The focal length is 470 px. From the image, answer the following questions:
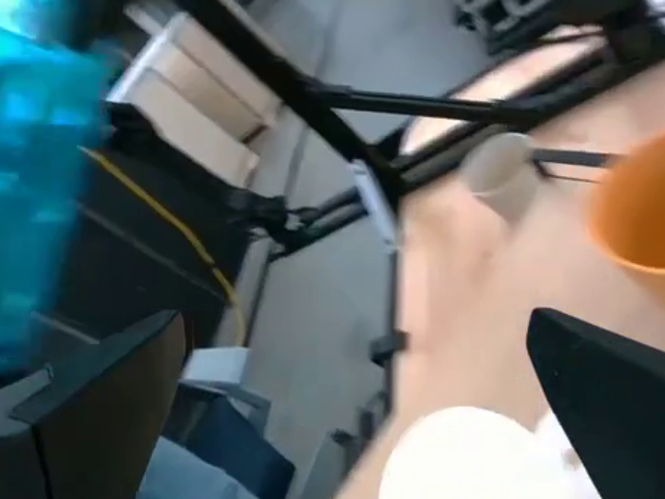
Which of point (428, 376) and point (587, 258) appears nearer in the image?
point (587, 258)

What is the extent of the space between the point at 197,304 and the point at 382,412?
2.190m

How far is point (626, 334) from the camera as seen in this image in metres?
0.288

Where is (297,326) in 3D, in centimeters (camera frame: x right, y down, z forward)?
(-17.5, 37.4, 228.0)

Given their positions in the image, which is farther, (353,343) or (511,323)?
(353,343)

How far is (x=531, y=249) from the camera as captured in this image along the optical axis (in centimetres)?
36.9

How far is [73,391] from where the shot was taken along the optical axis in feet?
0.210

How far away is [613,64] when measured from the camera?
1.920 ft

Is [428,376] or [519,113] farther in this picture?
[519,113]

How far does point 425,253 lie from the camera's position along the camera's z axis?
670 mm

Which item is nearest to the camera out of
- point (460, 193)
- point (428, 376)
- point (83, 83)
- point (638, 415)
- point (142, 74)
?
point (638, 415)

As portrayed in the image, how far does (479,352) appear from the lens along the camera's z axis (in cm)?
35.2

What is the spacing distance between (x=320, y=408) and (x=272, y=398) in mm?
350

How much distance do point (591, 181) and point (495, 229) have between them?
246 mm

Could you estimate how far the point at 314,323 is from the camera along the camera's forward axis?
219.4 cm

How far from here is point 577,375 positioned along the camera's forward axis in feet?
0.298

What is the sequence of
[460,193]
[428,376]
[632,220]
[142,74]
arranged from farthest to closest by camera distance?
[142,74], [460,193], [428,376], [632,220]

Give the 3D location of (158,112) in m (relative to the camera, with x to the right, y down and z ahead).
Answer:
(-1.193, -0.939, 3.133)

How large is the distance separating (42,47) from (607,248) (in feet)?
0.875

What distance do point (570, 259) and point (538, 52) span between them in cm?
50.7

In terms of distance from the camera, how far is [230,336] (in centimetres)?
261.5

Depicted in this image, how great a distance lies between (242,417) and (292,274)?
1386 millimetres

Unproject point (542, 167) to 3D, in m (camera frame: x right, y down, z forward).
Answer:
(0.166, -0.065, 0.377)
